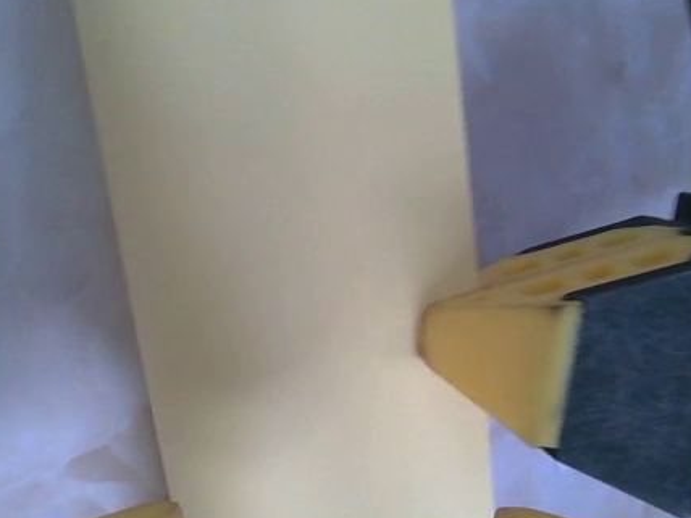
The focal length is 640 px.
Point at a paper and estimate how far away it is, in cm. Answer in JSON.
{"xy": [273, 78], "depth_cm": 14.1}
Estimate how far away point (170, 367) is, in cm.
13.8
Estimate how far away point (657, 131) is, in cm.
27.0
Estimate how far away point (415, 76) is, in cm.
15.7
